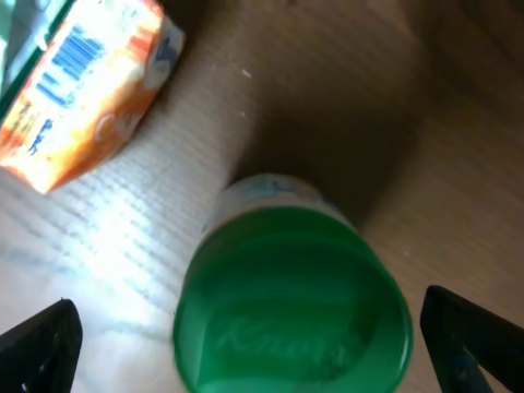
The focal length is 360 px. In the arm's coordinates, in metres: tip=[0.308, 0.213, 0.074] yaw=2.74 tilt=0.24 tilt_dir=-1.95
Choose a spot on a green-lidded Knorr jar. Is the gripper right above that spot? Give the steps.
Green-lidded Knorr jar: at (294, 311)
Spot straight below the gripper: (240, 324)
Offset right in the image ~ 0.014 m
Offset up in the image ~ 0.005 m
Image right, in the arm's axes = (cos(yaw), sin(yaw)) = (cos(2.74), sin(2.74)) = (-0.920, 0.391)
Image up, in the arm's axes = (-sin(yaw), cos(yaw)) = (-0.391, -0.920)
Move = offset right * image right + offset up * image up = 0.014 * (-0.920, 0.391) + 0.005 * (-0.391, -0.920) = (-0.015, 0.001) m
New position = tip + move = (0.308, 0.213) + (-0.015, 0.001) = (0.293, 0.214) m
Length of the move = sqrt((-0.015)**2 + 0.001**2) = 0.015 m
Lined up (within 0.02 m)? 0.015 < 0.02, so yes
